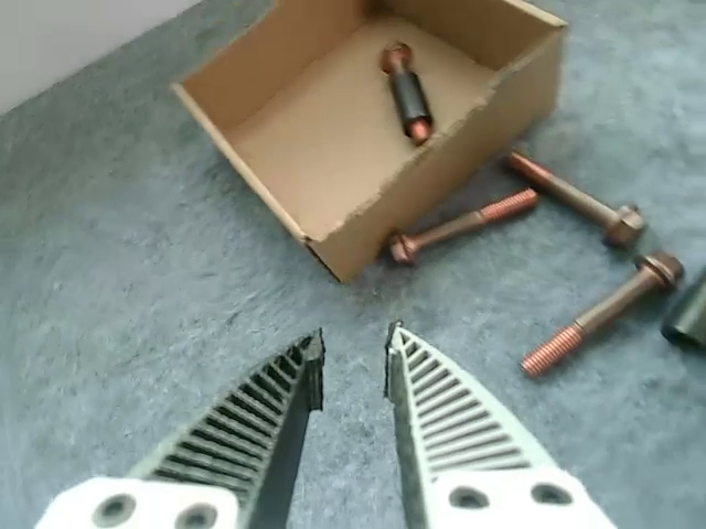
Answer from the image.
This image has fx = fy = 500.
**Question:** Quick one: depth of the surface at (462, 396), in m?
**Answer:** 0.101 meters.

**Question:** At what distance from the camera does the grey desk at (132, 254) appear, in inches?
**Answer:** 12.5 inches.

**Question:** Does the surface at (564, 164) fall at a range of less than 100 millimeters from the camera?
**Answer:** No.

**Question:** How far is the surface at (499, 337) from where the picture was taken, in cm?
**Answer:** 22.1 centimeters.

